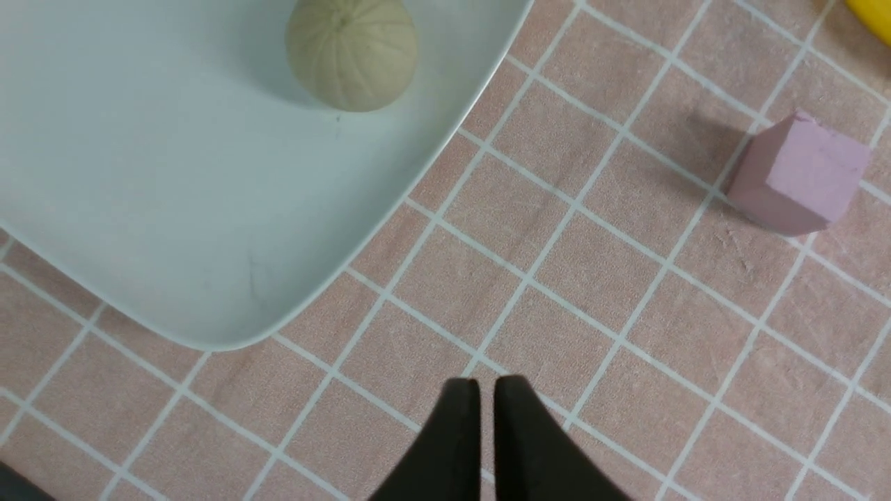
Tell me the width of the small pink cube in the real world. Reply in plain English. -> Best guess: 4.9 cm.
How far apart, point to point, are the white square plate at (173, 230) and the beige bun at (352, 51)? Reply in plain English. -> Roughly 11.2 cm.
